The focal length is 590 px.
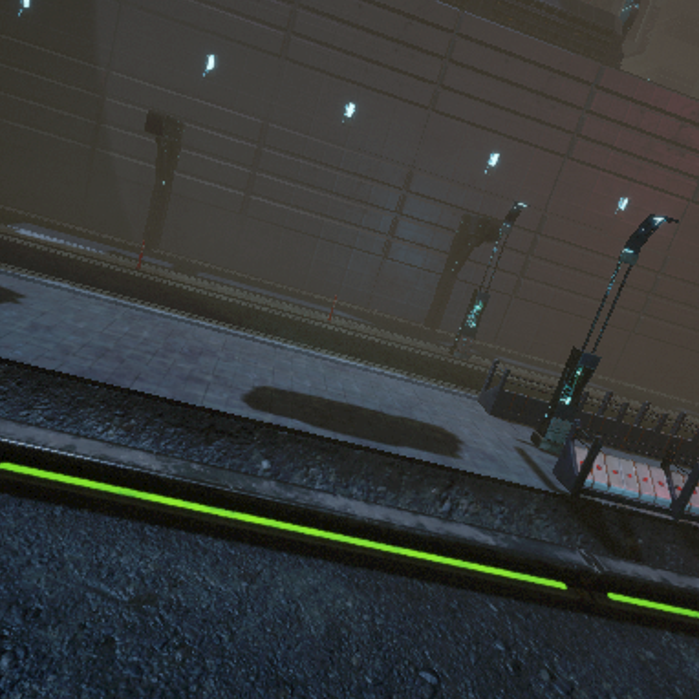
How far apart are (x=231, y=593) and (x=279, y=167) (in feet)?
61.4

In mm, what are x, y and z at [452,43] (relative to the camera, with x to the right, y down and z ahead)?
(3951, -11745, 22717)

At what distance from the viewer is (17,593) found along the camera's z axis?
656 centimetres

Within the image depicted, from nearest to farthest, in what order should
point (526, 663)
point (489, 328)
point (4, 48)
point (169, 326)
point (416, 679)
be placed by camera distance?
point (416, 679)
point (526, 663)
point (169, 326)
point (4, 48)
point (489, 328)

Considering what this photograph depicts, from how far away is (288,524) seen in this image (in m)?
9.12

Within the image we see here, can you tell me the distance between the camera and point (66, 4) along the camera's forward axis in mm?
21119

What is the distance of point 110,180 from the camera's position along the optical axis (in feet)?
75.0

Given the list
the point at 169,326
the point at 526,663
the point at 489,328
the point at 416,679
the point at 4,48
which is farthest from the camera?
the point at 489,328

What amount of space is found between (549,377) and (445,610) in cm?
1573

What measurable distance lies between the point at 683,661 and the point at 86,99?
79.5 ft

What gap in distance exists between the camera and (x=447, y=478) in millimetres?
11096

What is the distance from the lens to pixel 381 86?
22.7 m

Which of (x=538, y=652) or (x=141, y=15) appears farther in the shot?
(x=141, y=15)

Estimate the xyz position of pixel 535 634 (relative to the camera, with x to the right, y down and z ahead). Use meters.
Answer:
(2.79, 4.30, 8.80)

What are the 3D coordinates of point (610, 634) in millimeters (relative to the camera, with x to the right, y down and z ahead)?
(4190, 4584, 9405)

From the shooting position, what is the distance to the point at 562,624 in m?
9.24

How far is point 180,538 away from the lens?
330 inches

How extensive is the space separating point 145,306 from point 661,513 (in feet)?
42.5

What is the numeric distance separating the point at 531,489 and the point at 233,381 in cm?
631

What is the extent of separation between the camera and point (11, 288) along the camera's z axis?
13346 millimetres

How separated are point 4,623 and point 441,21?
2337cm

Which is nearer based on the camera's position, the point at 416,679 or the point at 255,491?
the point at 416,679
